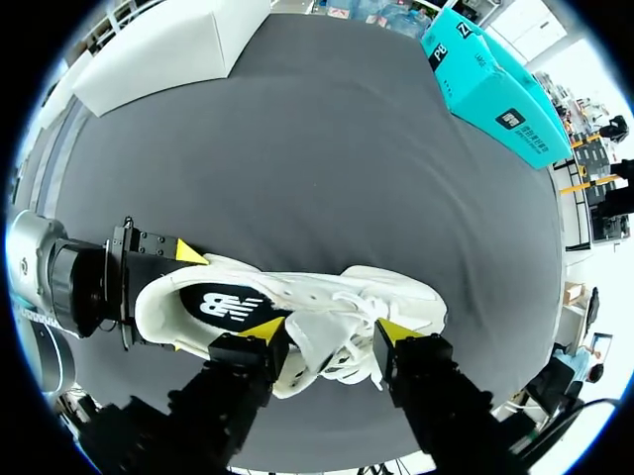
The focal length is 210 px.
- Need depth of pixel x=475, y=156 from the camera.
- Pixel x=475, y=156 sits 0.292 metres from the camera.
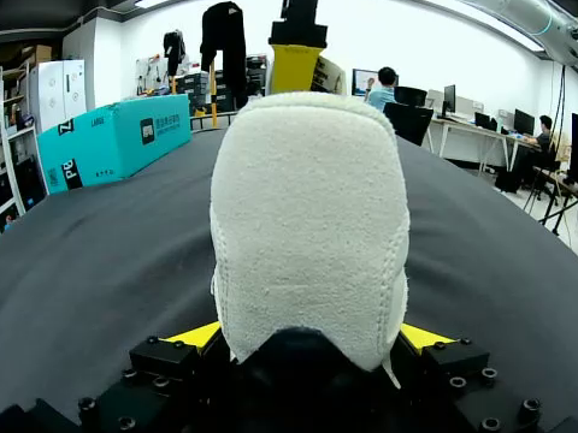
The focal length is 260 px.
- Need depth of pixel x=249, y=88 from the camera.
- Pixel x=249, y=88 sits 2.478 metres from the camera.
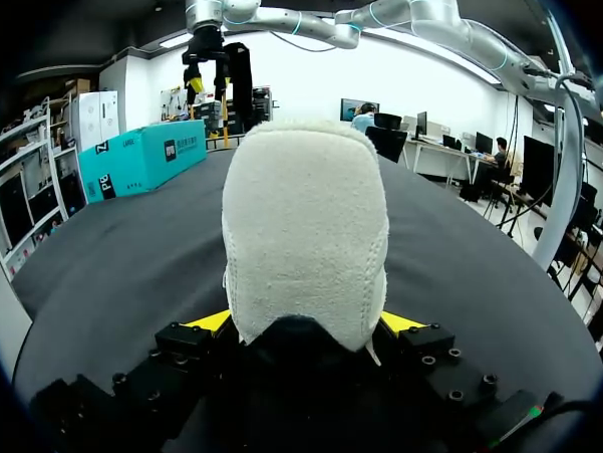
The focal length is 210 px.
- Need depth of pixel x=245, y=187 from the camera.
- Pixel x=245, y=187 sits 0.066 metres from the camera.
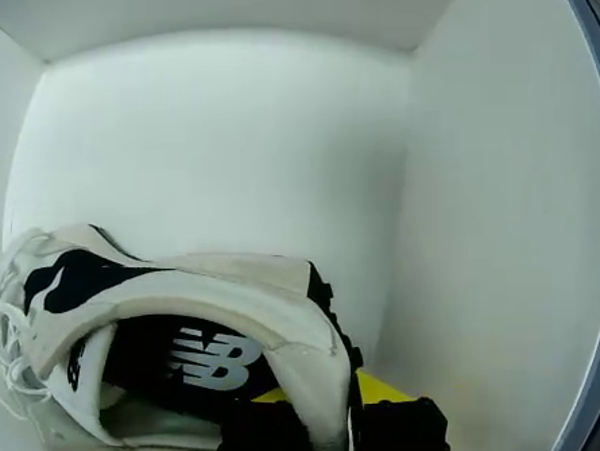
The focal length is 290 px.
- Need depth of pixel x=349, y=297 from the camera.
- Pixel x=349, y=297 sits 0.173 metres from the camera.
